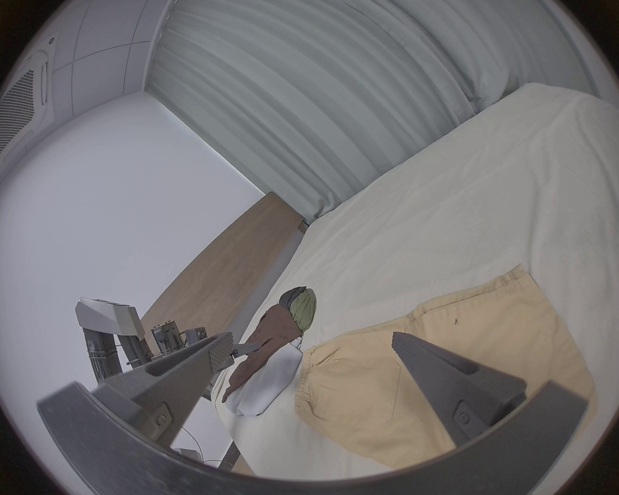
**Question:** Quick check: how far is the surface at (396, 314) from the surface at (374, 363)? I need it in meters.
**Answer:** 0.110

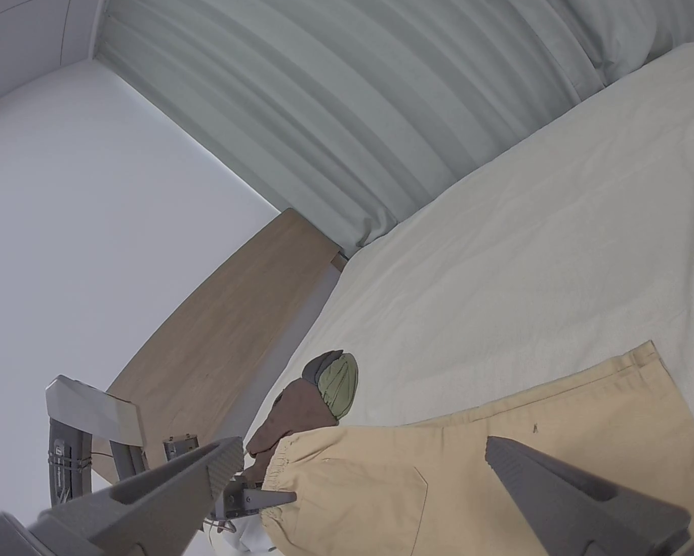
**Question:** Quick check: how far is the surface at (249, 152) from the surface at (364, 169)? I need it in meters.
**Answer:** 0.635

